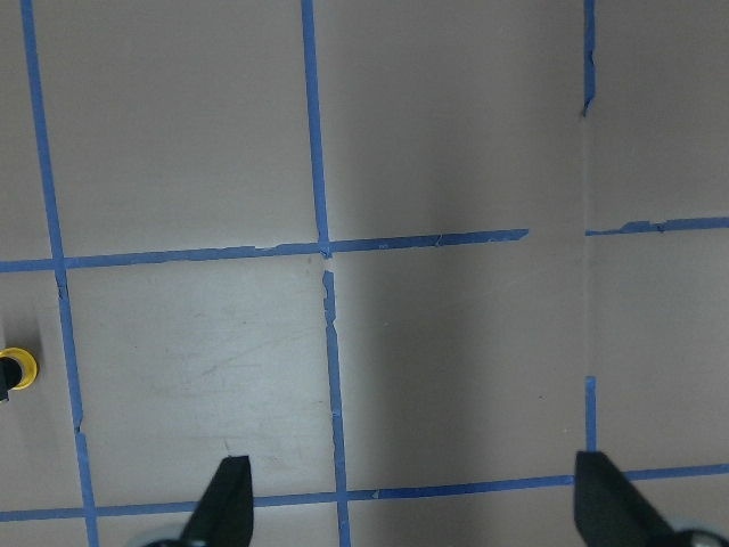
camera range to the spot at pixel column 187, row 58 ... 45.5 cm
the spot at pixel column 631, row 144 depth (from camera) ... 47.1 cm
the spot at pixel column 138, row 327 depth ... 48.1 cm
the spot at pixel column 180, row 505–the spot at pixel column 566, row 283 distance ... 41.8 cm
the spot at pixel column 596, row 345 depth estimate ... 49.2 cm
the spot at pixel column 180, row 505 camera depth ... 50.2 cm
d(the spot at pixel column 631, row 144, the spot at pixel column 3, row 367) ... 58.2 cm
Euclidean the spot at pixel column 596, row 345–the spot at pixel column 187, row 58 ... 44.8 cm
